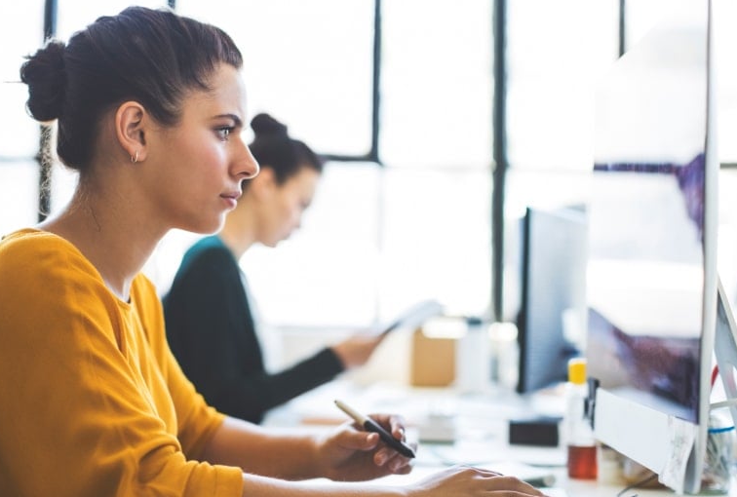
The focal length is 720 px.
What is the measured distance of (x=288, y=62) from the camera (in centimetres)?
363

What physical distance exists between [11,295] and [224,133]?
1.22 feet

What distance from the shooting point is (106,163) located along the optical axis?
97 centimetres

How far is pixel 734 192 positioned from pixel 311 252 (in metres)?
2.47

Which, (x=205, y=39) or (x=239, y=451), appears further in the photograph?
(x=239, y=451)

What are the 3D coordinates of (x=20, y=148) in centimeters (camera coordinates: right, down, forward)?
(-168, -48, 349)

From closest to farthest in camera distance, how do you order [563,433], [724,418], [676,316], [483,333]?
[676,316], [724,418], [563,433], [483,333]

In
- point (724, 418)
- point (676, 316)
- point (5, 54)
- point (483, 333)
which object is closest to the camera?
point (676, 316)

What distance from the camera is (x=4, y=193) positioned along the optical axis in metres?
3.48

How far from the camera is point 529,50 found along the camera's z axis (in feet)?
12.3

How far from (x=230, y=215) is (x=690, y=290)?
1.33 metres

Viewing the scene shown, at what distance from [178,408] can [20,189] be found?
105 inches

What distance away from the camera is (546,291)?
182cm

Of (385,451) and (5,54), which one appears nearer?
(385,451)

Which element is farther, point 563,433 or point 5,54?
point 5,54

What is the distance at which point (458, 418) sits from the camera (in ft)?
6.69

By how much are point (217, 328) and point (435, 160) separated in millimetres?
2234

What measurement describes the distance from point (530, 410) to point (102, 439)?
1.58 metres

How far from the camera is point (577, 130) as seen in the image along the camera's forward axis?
146 inches

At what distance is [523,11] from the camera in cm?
374

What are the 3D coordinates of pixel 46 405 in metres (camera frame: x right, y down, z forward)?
(-0.34, 0.17, 0.76)

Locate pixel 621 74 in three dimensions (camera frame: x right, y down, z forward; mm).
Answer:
(409, -282, 1177)

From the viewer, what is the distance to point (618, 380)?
3.62 ft
